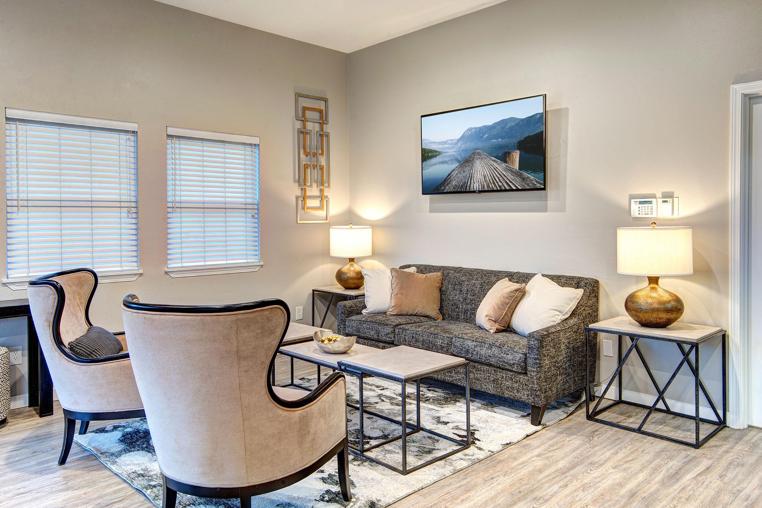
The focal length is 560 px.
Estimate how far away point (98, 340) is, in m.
2.893
